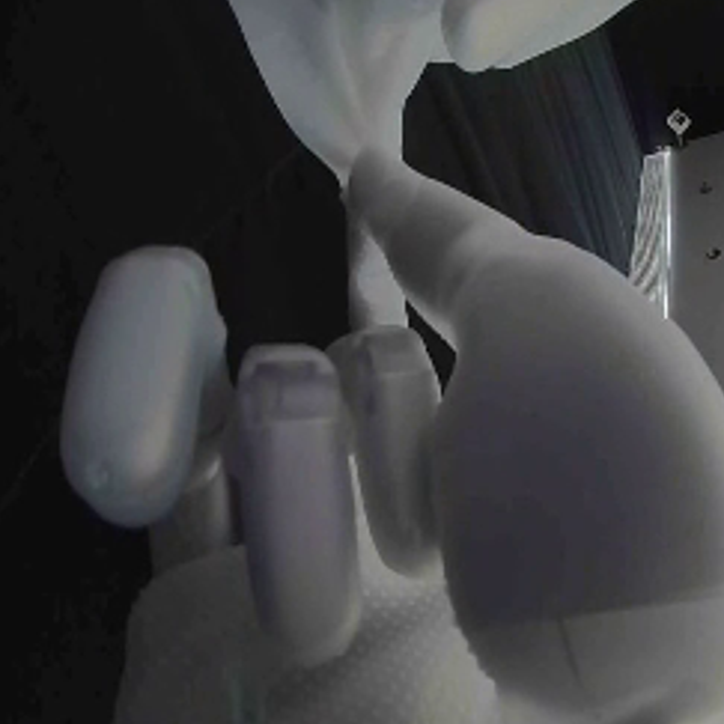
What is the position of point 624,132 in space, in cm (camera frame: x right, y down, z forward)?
(153.5, -109.9, 187.4)

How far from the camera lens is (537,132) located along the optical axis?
42.58 inches

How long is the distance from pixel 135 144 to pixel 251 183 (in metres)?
0.169

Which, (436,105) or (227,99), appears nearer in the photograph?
(227,99)

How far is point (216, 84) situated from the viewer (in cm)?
50.5

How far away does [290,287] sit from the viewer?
1.943 ft

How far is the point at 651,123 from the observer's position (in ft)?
6.801

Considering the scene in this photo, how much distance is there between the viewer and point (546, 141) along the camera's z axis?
111.9 cm

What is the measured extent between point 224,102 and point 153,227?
0.177m

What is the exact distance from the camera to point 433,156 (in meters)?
0.764

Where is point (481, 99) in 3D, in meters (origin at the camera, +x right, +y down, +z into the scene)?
(0.281, -0.523, 0.875)

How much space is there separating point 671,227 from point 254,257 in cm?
228.3

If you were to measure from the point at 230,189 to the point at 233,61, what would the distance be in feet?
0.522

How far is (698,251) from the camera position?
1.536 m

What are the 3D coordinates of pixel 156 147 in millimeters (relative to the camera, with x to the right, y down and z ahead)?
(-274, -209, 462)

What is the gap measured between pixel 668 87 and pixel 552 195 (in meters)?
1.851

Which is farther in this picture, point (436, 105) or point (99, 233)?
point (436, 105)

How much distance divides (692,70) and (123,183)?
2987 millimetres

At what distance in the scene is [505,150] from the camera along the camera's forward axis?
0.945m

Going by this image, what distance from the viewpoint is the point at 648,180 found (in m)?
2.078

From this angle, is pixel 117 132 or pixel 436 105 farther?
pixel 436 105
